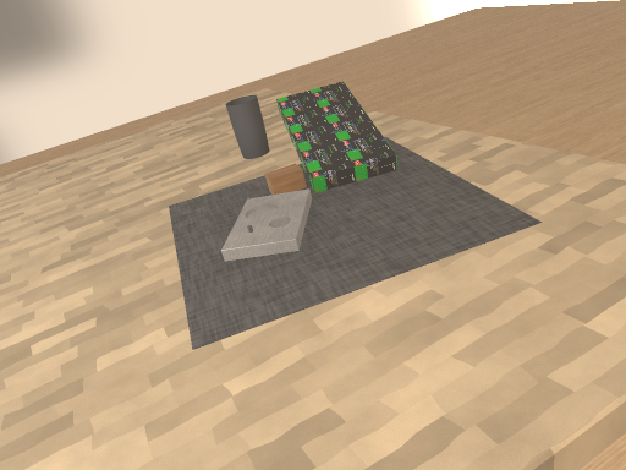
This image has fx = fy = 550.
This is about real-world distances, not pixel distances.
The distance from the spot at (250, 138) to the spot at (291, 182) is 17.7 cm.
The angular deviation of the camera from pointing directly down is 64 degrees.
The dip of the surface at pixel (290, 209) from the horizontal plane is 0 degrees.
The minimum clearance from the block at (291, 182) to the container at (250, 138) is 14.7 cm.
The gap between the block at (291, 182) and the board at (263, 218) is 2.0 cm.
